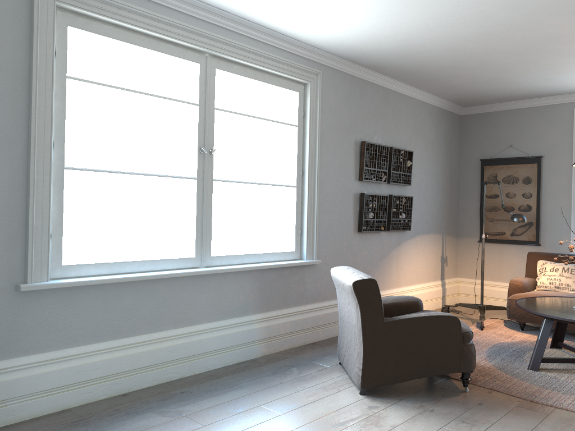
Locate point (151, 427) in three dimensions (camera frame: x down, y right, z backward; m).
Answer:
(1.20, -0.76, -2.78)

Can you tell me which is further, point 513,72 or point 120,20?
point 513,72

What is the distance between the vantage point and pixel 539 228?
628cm

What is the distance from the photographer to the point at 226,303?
3.96 meters

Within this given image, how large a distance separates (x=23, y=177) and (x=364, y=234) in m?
3.44

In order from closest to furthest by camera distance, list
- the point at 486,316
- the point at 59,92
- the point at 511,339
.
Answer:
the point at 59,92 → the point at 511,339 → the point at 486,316

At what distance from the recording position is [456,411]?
3.11 meters

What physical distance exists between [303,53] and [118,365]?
120 inches

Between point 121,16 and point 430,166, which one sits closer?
point 121,16

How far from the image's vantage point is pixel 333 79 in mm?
4912

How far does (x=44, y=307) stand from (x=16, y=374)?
1.27ft

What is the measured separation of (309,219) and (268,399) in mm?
1858

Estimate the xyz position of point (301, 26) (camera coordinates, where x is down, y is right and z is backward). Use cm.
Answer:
(-152, 11, -406)

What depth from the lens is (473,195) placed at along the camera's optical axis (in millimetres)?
6907

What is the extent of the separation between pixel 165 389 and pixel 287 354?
1211 mm

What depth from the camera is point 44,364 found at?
292cm

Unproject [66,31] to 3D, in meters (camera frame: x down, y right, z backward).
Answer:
(-1.11, -1.35, -3.04)

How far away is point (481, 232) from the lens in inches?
268

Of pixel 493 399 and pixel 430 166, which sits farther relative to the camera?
pixel 430 166

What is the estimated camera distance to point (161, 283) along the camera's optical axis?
352 cm

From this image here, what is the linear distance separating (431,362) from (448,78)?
11.1 feet

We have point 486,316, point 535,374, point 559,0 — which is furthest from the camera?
point 486,316

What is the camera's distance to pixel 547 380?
3.71m
